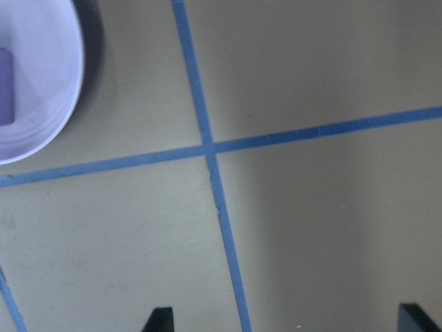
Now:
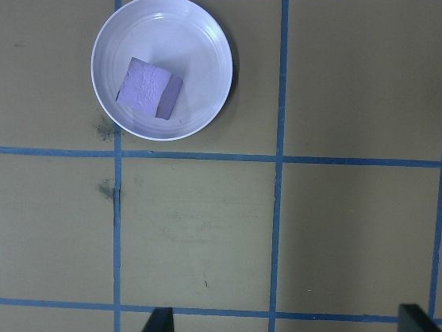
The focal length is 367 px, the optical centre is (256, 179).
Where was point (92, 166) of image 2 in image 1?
out of view
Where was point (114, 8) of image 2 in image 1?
out of view
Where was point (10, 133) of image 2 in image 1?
out of view
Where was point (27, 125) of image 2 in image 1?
out of view
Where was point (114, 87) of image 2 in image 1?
out of view
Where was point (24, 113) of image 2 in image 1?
out of view
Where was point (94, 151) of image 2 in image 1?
out of view
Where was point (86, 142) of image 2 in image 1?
out of view
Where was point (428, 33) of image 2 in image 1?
out of view
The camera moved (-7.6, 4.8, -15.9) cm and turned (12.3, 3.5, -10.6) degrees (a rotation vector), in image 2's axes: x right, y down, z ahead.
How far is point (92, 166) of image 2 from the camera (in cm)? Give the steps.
Same point in image 1: out of view, so can't triangulate
Estimated depth ≈ 55.0 cm
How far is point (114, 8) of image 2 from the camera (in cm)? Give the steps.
Same point in image 1: out of view, so can't triangulate
Estimated depth ≈ 53.0 cm
